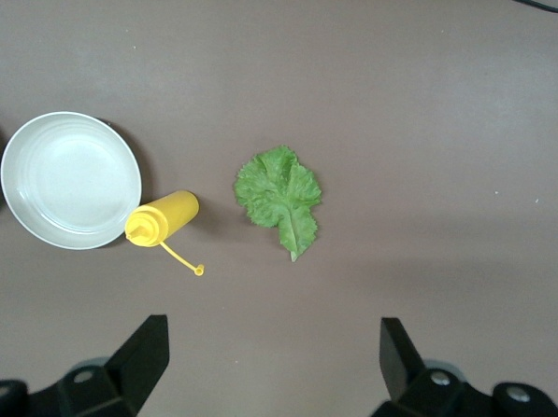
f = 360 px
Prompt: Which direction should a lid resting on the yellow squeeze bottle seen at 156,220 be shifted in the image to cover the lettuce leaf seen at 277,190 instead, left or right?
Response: Right.

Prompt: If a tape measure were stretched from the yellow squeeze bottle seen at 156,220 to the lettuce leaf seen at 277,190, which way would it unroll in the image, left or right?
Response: Right.

